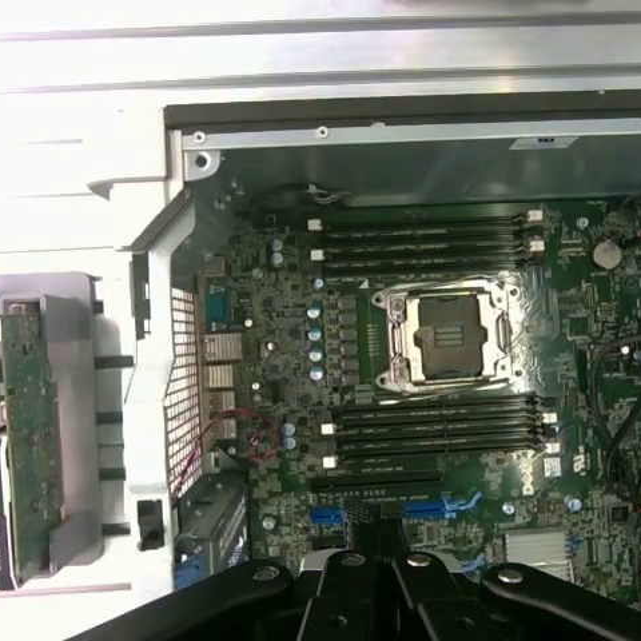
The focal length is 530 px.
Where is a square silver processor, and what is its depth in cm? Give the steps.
Location: (450, 333)
Endpoints: (389, 341), (510, 329)
Apparent size = sqrt((510 - 389)^2 + (341 - 329)^2) = 122 px
Real size ≈ 8.4 cm
Distance = focal length * real size / apparent size = 530 * 8.4 / 122 = 36.5 cm
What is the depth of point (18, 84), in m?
0.379
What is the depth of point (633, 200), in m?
0.363
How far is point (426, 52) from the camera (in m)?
0.384
